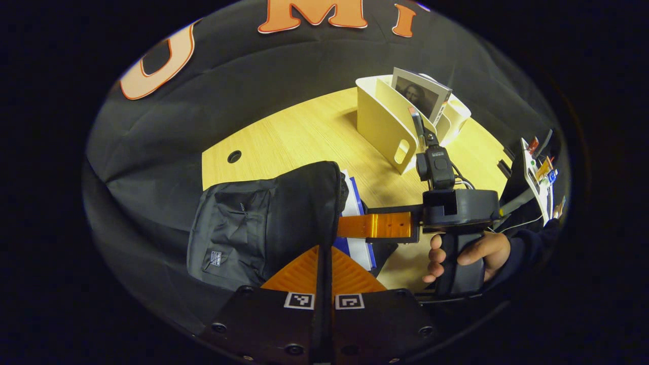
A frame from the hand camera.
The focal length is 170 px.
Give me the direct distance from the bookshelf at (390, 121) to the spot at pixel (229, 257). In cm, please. That's roughly 49.1 cm.
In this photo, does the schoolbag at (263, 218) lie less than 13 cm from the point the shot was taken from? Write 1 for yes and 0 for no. 0
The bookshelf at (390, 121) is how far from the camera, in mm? Approximately 317 mm.
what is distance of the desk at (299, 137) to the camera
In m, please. I'd estimate 0.517 m.
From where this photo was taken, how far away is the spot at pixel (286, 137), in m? The depth is 0.523 m.
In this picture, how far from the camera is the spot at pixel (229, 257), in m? Its depth is about 0.278 m.
